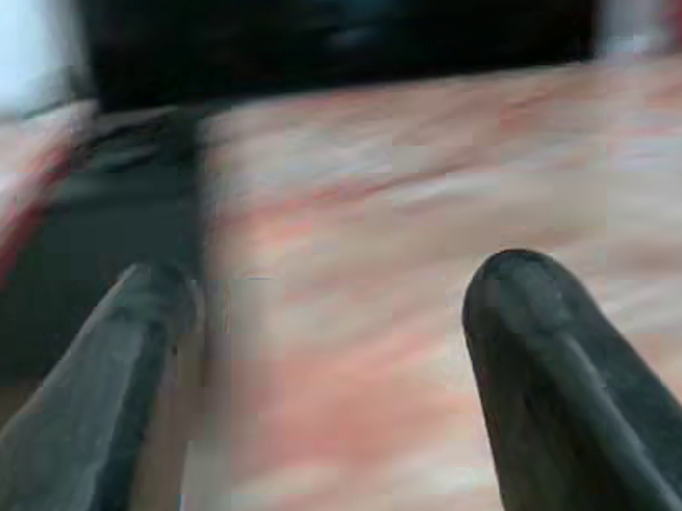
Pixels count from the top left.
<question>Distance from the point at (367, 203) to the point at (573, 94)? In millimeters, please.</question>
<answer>456 millimeters</answer>
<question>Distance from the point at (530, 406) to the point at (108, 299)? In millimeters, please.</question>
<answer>52 millimeters</answer>
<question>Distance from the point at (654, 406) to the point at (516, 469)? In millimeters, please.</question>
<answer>20 millimeters</answer>
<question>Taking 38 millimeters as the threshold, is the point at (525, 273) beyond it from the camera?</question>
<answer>yep</answer>
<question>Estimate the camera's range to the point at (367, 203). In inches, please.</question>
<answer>22.8 inches</answer>
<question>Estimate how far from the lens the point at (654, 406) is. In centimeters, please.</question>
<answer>6.7 centimeters</answer>
